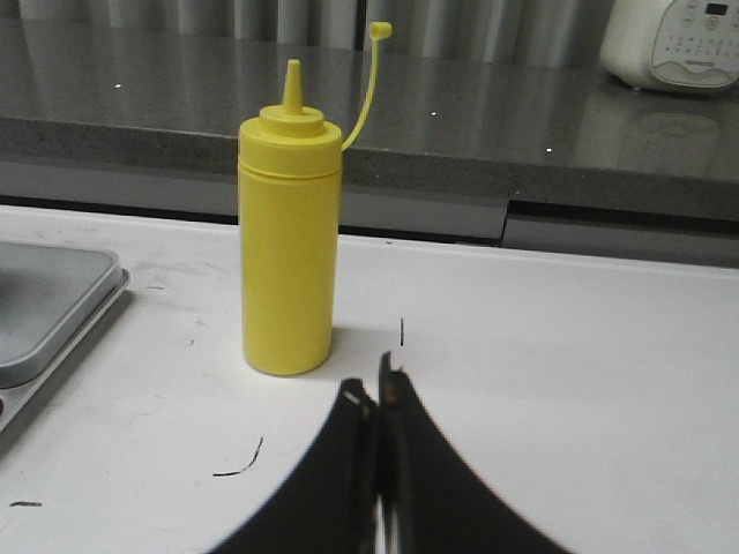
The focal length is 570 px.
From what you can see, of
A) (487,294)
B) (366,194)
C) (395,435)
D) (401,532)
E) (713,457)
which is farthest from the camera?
(366,194)

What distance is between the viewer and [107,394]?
36.4cm

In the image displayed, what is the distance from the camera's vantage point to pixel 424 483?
0.246ft

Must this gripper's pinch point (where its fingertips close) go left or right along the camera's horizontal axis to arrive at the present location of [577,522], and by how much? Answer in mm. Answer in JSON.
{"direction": "right", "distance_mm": 110}

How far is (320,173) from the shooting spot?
32.7 cm

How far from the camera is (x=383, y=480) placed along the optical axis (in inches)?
3.73

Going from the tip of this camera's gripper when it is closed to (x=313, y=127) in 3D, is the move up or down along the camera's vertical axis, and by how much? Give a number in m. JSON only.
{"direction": "up", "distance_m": 0.110}

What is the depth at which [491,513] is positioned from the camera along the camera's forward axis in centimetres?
6.8

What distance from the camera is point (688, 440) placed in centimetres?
36.6

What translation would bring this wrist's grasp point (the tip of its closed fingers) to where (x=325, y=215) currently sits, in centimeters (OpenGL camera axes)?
(-2.8, 6.1, -22.5)

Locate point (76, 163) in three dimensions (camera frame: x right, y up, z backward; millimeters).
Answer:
(-290, 101, -576)

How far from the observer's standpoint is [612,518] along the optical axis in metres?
0.31

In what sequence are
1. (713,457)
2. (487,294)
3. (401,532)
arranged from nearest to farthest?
1. (401,532)
2. (713,457)
3. (487,294)

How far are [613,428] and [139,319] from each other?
13.68 inches

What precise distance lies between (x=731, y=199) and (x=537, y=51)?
0.69 metres

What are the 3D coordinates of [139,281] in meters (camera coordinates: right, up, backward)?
(-0.193, -0.015, -0.487)

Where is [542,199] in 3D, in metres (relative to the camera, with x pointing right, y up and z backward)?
(0.175, 0.064, -0.566)

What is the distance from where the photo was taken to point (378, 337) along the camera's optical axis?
0.44 m

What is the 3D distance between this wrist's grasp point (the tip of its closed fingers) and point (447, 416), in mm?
268

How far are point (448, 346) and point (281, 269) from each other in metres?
0.16

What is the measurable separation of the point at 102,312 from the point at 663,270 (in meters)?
0.52

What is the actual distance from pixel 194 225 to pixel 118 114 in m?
0.13

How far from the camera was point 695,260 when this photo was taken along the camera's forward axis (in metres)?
0.60

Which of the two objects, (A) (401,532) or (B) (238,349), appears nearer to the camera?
(A) (401,532)

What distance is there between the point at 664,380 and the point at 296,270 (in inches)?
11.16

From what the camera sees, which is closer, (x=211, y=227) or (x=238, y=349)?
(x=238, y=349)
